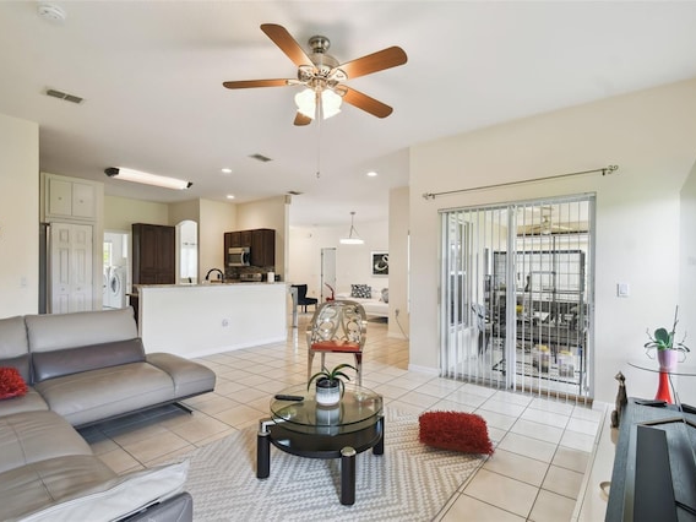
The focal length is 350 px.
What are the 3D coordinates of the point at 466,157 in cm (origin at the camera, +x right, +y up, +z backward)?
(132, 116, -395)

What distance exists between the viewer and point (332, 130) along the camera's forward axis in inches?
154

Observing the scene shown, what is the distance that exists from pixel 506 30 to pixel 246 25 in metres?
1.66

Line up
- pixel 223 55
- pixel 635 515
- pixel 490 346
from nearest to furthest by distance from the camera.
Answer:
1. pixel 635 515
2. pixel 223 55
3. pixel 490 346

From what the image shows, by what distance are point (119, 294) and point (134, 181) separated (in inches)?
137

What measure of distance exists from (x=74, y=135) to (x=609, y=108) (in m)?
5.58

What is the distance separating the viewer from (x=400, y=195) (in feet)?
21.4

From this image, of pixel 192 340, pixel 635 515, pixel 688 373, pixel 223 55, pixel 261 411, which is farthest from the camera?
pixel 192 340

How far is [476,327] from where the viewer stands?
4129 millimetres

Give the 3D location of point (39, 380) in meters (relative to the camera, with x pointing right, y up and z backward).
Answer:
(-2.25, -0.87, -2.49)

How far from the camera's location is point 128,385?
2.51 meters

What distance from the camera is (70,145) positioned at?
4.31 m

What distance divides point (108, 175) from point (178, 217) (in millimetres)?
2586

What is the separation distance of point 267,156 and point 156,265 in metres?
4.32

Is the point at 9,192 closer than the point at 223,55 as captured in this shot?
No

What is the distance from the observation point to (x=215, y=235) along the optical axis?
796cm

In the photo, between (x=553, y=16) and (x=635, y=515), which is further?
(x=553, y=16)

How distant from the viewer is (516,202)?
362 centimetres

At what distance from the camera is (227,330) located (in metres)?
5.34

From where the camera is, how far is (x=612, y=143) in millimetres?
3159

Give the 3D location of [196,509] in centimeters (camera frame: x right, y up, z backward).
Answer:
(-78, -128, -179)

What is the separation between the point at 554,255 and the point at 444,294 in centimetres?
120
